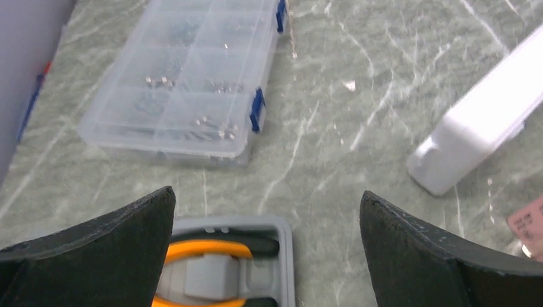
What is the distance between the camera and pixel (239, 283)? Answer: About 20.2 cm.
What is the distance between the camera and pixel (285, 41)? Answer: About 32.8 cm.
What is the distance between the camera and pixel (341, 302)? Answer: About 19.5 cm.
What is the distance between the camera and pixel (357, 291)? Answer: About 19.7 cm.
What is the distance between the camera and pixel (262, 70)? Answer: About 26.0 cm.
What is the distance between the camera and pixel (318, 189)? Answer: About 23.7 cm.
